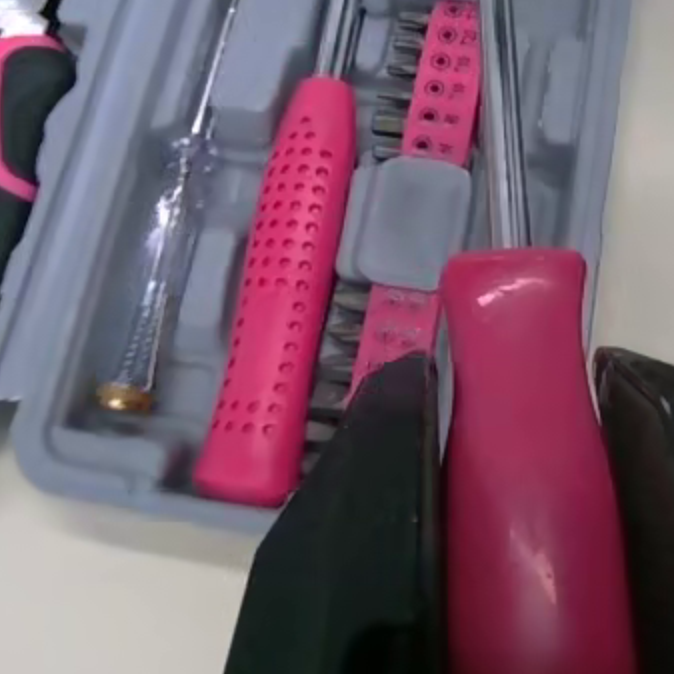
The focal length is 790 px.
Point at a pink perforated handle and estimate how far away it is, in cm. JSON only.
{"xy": [251, 459], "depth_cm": 16.4}
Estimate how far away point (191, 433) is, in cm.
17.7
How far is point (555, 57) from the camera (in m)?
0.197
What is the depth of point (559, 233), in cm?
18.8
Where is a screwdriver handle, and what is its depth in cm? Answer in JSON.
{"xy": [33, 67], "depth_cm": 19.4}
